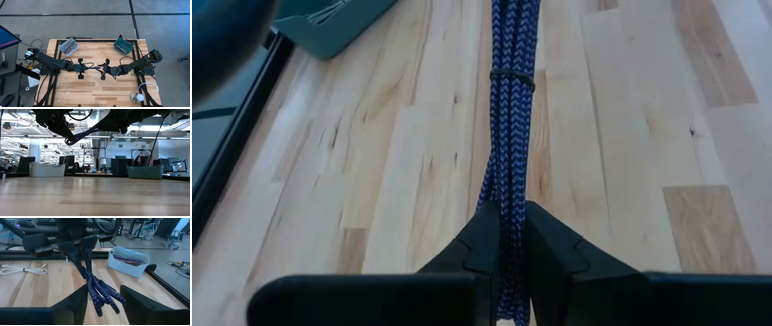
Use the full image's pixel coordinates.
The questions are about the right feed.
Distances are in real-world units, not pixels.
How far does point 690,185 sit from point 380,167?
0.295 metres

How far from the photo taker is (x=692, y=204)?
0.750 ft

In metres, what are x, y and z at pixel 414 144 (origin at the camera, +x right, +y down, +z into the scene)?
(-0.077, -0.024, 0.326)

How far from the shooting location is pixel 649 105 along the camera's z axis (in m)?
0.277

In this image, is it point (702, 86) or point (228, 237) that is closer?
point (702, 86)

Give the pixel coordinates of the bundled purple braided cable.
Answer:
(508, 136)

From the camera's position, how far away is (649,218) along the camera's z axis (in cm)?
23.2

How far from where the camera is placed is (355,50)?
1.429ft

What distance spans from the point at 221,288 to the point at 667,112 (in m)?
0.477

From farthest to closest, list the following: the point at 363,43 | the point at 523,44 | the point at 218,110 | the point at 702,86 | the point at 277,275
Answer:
the point at 218,110, the point at 363,43, the point at 277,275, the point at 702,86, the point at 523,44

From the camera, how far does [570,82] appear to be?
0.311 metres

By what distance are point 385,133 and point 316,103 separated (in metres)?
0.139

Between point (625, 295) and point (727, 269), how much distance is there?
231mm

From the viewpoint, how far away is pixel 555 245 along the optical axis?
0.071 m

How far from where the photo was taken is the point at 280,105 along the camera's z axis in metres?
0.421

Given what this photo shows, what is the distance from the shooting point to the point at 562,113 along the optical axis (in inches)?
11.67

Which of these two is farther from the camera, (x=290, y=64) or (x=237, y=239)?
(x=290, y=64)

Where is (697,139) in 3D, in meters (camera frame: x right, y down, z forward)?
(0.185, -0.023, 0.251)
